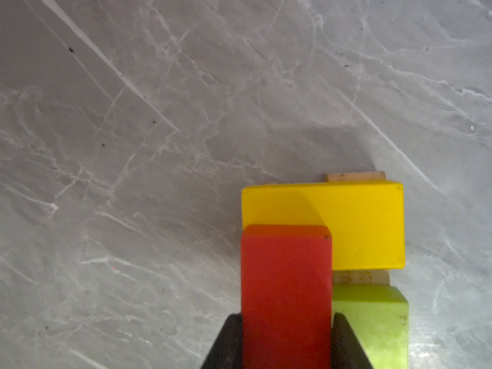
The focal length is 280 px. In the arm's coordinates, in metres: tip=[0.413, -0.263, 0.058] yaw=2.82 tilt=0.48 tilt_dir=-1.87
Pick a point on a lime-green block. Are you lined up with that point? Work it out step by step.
Lime-green block: at (373, 307)
Going straight down, the gripper lands at: (284, 332)
Error right in the picture ≈ 0.034 m
Error up in the picture ≈ 0.002 m
Picture right, in the arm's axes = (cos(yaw), sin(yaw)) = (cos(2.82), sin(2.82)) = (-0.949, 0.316)
Picture up, in the arm's axes = (-sin(yaw), cos(yaw)) = (-0.316, -0.949)
Move = error right · picture right + error up · picture up = 0.034 · (-0.949, 0.316) + 0.002 · (-0.316, -0.949) = (-0.033, 0.009) m
Target = tip + move = (0.413, -0.263) + (-0.033, 0.009) = (0.380, -0.254) m
Length of the move = √((-0.033)² + 0.009²) = 0.034 m
Lined up (within 0.02 m)? 0.034 ≥ 0.02, so no
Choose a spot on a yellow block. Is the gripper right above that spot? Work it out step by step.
Yellow block: at (359, 209)
Going straight down, the gripper lands at: (284, 332)
Error right in the picture ≈ 0.028 m
Error up in the picture ≈ 0.037 m
Picture right, in the arm's axes = (cos(yaw), sin(yaw)) = (cos(2.82), sin(2.82)) = (-0.949, 0.316)
Picture up, in the arm's axes = (-sin(yaw), cos(yaw)) = (-0.316, -0.949)
Move = error right · picture right + error up · picture up = 0.028 · (-0.949, 0.316) + 0.037 · (-0.316, -0.949) = (-0.038, -0.026) m
Target = tip + move = (0.413, -0.263) + (-0.038, -0.026) = (0.375, -0.289) m
Length of the move = √((-0.038)² + (-0.026)²) = 0.046 m
Lined up (within 0.02 m)? 0.046 ≥ 0.02, so no
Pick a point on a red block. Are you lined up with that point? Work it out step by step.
Red block: at (286, 283)
Going straight down, the gripper lands at: (284, 332)
Error right in the picture ≈ 0.001 m
Error up in the picture ≈ 0.016 m
Picture right, in the arm's axes = (cos(yaw), sin(yaw)) = (cos(2.82), sin(2.82)) = (-0.949, 0.316)
Picture up, in the arm's axes = (-sin(yaw), cos(yaw)) = (-0.316, -0.949)
Move = error right · picture right + error up · picture up = 0.001 · (-0.949, 0.316) + 0.016 · (-0.316, -0.949) = (-0.006, -0.015) m
Target = tip + move = (0.413, -0.263) + (-0.006, -0.015) = (0.407, -0.278) m
Length of the move = √((-0.006)² + (-0.015)²) = 0.016 m
Lined up (within 0.02 m)? 0.016 < 0.02, so yes
